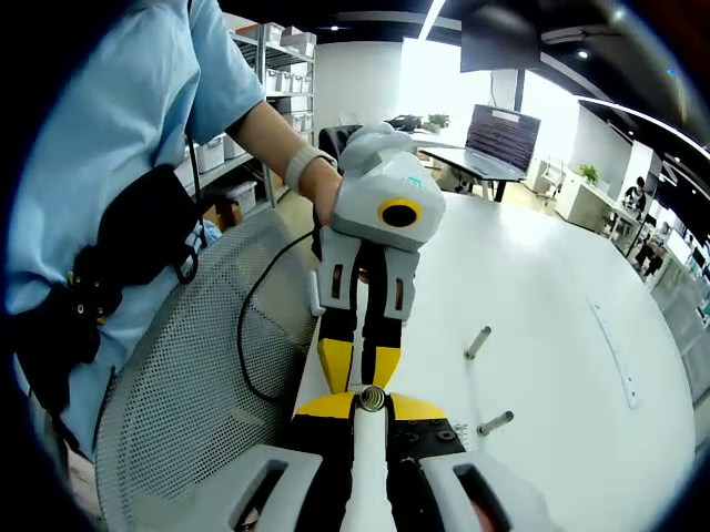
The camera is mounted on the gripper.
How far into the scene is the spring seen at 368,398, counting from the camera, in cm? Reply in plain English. The spring seen at 368,398 appears at a camera distance of 10.8cm.
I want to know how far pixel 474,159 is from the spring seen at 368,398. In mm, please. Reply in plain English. The Euclidean distance from pixel 474,159 to the spring seen at 368,398 measures 962mm.
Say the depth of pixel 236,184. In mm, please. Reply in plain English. Relative to the camera, pixel 236,184 sits at a depth of 1746mm.
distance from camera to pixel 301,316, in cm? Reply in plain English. The distance from the camera to pixel 301,316 is 33.2cm.
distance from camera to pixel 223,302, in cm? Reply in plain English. From where the picture was taken, pixel 223,302 is about 22.3cm away.
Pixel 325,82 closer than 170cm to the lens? no
